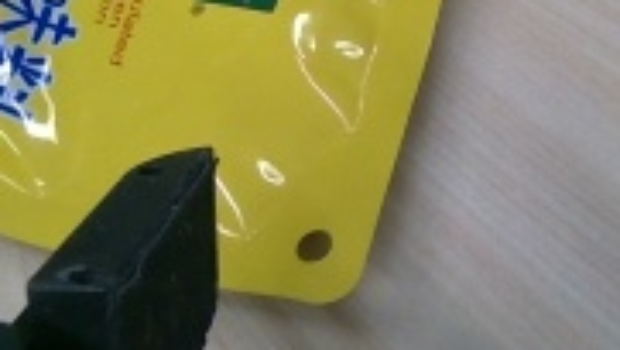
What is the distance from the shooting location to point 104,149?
160 millimetres

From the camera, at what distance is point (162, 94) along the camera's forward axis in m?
0.16

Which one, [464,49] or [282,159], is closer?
[282,159]

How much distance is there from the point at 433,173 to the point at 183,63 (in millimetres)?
59

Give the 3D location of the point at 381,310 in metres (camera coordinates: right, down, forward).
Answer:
(0.014, 0.026, 0.145)

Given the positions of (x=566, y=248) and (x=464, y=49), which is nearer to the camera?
(x=566, y=248)

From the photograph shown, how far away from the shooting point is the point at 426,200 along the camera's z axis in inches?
6.11

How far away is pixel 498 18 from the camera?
17.5cm

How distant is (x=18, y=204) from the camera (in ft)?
0.53

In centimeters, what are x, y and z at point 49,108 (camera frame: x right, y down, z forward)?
(-5.6, -1.5, 16.5)

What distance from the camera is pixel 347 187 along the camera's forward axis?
0.479ft

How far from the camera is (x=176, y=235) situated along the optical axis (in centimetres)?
7.9

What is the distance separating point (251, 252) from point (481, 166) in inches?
2.04

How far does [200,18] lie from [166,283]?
0.335 feet

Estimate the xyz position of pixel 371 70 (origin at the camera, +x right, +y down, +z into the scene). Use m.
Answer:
(0.013, -0.022, 0.156)

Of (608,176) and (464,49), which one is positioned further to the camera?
(464,49)

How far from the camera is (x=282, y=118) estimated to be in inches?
6.07

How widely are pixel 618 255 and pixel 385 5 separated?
0.236 feet

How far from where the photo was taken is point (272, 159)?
151 mm

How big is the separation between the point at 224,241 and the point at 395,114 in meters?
0.04
